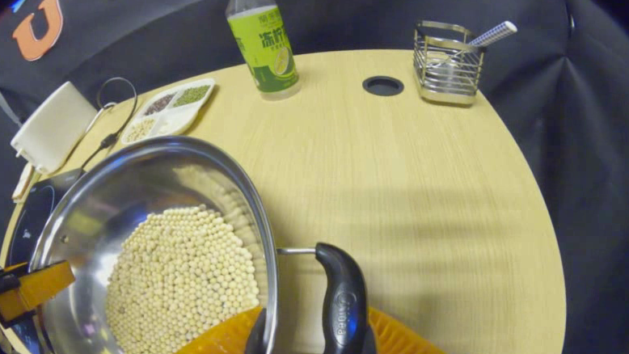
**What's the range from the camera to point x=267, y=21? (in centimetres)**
About 25.4 centimetres.

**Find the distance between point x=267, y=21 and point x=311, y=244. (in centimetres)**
About 28.5 centimetres.

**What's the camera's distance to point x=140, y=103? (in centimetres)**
About 46.8 centimetres.

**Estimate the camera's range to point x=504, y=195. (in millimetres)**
About 200 millimetres.

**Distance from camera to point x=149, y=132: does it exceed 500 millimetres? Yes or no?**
No.

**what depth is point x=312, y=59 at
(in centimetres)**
About 43.2 centimetres.

